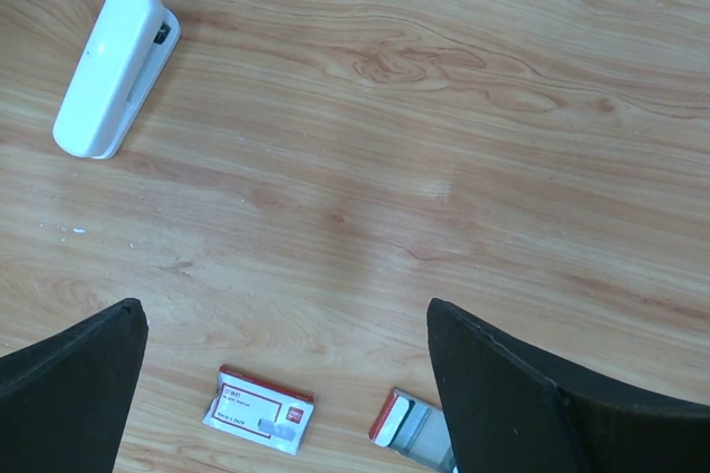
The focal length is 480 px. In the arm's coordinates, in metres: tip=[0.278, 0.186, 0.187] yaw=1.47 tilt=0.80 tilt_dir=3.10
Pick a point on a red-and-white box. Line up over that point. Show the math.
Red-and-white box: at (260, 411)
Going straight down, the gripper lands at: (296, 260)
Offset right in the image ≈ -0.025 m
Offset up in the image ≈ -0.102 m
Image right, in the arm's axes = (cos(yaw), sin(yaw)) = (cos(1.47), sin(1.47)) = (0.101, 0.995)
Image up, in the arm's axes = (-sin(yaw), cos(yaw)) = (-0.995, 0.101)
Move = offset right × image right + offset up × image up = -0.025 × (0.101, 0.995) + (-0.102) × (-0.995, 0.101) = (0.099, -0.035) m
Goal = tip + move = (0.278, 0.186) + (0.099, -0.035) = (0.377, 0.151) m
Distance to move = √(0.099² + (-0.035)²) = 0.105 m
Already lined up (within 0.02 m)? 0.105 ≥ 0.02, so no
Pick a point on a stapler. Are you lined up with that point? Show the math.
Stapler: at (135, 35)
Going straight down, the gripper lands at: (296, 260)
Offset right in the image ≈ -0.086 m
Offset up in the image ≈ 0.130 m
Image right, in the arm's axes = (cos(yaw), sin(yaw)) = (cos(1.47), sin(1.47)) = (0.101, 0.995)
Image up, in the arm's axes = (-sin(yaw), cos(yaw)) = (-0.995, 0.101)
Move = offset right × image right + offset up × image up = -0.086 × (0.101, 0.995) + 0.130 × (-0.995, 0.101) = (-0.138, -0.072) m
Goal = tip + move = (0.278, 0.186) + (-0.138, -0.072) = (0.140, 0.114) m
Distance to move = √((-0.138)² + (-0.072)²) = 0.156 m
Lined up (within 0.02 m)? 0.156 ≥ 0.02, so no
